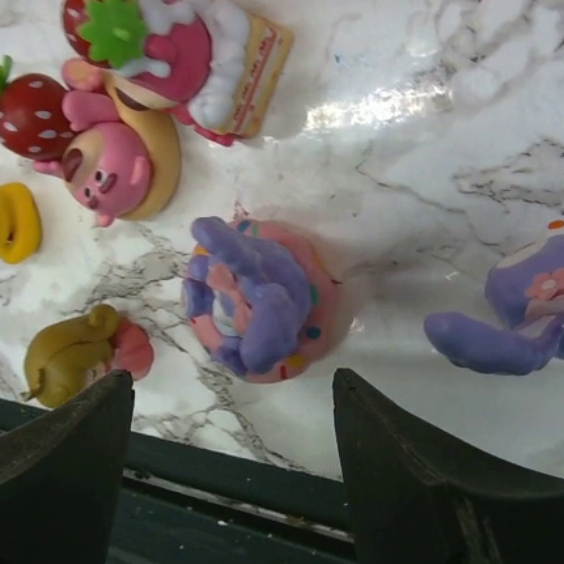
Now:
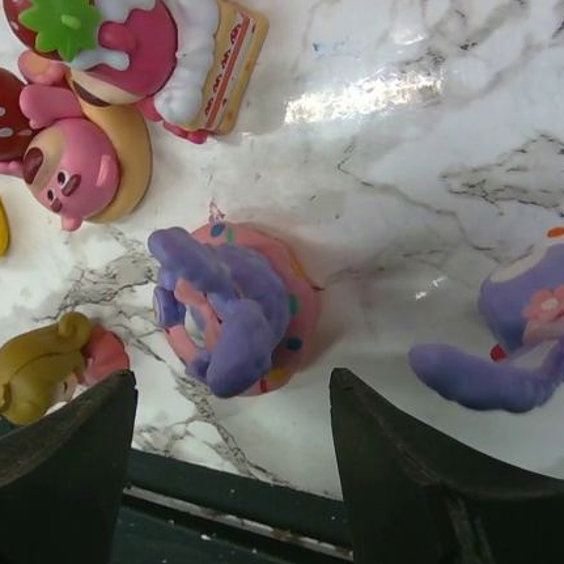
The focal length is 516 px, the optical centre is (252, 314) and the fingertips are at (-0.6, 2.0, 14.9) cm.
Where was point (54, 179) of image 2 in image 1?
[91, 178]
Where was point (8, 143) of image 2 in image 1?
[51, 144]
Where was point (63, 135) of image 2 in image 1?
[101, 137]
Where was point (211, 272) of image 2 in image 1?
[246, 256]
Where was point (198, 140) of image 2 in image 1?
[226, 143]
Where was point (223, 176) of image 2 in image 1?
[247, 176]
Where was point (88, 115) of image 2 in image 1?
[124, 120]
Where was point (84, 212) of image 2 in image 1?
[117, 209]
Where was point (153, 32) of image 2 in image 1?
[191, 43]
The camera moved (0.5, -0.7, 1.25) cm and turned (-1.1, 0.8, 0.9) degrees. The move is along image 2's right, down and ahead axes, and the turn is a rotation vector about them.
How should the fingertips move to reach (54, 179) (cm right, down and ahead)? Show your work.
In image 1: (91, 178)
Lens distortion: small
Corrected for the turn = (91, 178) rotated by (1.1, -0.8, -0.9) degrees = (80, 169)
Shift in x = 80 − 54 = 26 px
Pixels from centre = 80 − 252 = -172 px
Depth = (focal length × move right − pixels from centre × move ahead) ÷ shift = (516 × 0.5 − (-172) × 1.25) ÷ 26 = (258 − (-215)) ÷ 26 = 473 ÷ 26 = 18.2 cm
Right of the camera = (x − centre x) × depth ÷ focal length = (54 − 252) × 18.2 ÷ 516 = -7.0 cm
Down from the camera = (y − centre y) × depth ÷ focal length = (179 − 314) × 18.2 ÷ 516 = -4.8 cm
Offset = (right, down, depth) − fingertips = (-7.0, -4.8, 18.2) − (-0.6, 2.0, 14.9) = (-6.4, -6.8, 3.3) cm
Between the fingers? no
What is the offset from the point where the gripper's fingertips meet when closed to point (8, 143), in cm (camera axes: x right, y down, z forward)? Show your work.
In image 1: (51, 144)
Lens distortion: small
Corrected for the turn = (51, 144) rotated by (1.1, -0.8, -0.9) degrees = (39, 135)
Shift in x = 39 − 8 = 31 px
Pixels from centre = 39 − 252 = -213 px
Depth = (focal length × move right − pixels from centre × move ahead) ÷ shift = (516 × 0.5 − (-213) × 1.25) ÷ 31 = (258 − (-266.25)) ÷ 31 = 524.25 ÷ 31 = 16.9 cm
Right of the camera = (x − centre x) × depth ÷ focal length = (8 − 252) × 16.9 ÷ 516 = -8.0 cm
Down from the camera = (y − centre y) × depth ÷ focal length = (143 − 314) × 16.9 ÷ 516 = -5.6 cm
Offset = (right, down, depth) − fingertips = (-8.0, -5.6, 16.9) − (-0.6, 2.0, 14.9) = (-7.4, -7.6, 2.0) cm
Between the fingers? no
